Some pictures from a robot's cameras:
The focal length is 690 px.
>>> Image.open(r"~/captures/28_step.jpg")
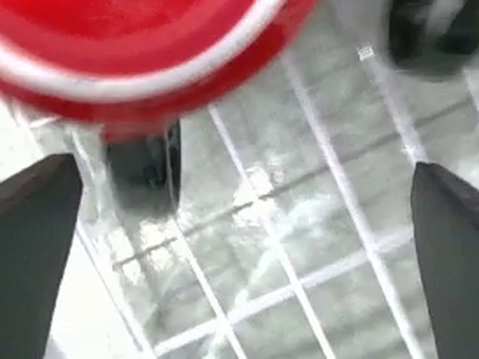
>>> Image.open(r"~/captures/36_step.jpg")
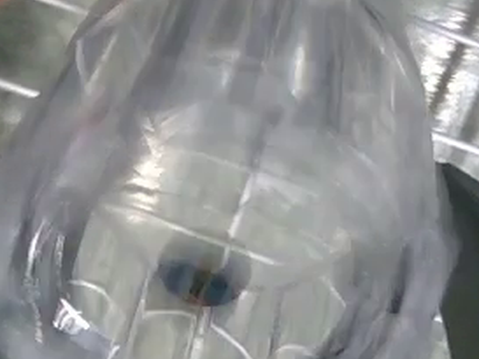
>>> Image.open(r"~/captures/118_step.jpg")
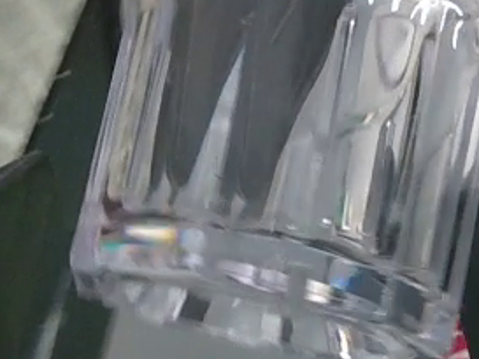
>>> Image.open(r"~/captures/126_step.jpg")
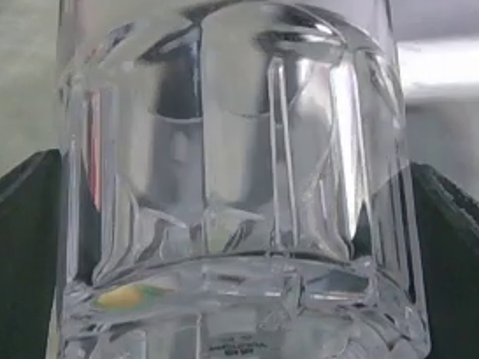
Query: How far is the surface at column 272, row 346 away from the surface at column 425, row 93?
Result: 58.8cm
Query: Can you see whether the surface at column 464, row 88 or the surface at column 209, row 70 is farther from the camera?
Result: The surface at column 464, row 88
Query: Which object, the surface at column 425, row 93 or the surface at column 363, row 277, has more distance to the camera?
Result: The surface at column 425, row 93
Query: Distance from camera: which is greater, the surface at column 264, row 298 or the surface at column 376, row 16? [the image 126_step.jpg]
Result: The surface at column 376, row 16
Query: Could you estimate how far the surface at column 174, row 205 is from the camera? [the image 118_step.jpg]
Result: 9.9cm
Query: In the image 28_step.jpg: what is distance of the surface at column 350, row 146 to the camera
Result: 27.6cm
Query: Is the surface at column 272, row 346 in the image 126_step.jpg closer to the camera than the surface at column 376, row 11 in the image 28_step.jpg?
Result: Yes
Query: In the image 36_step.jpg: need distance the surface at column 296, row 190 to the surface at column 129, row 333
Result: 3.6cm
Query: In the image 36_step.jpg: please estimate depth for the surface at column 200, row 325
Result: 11.7cm
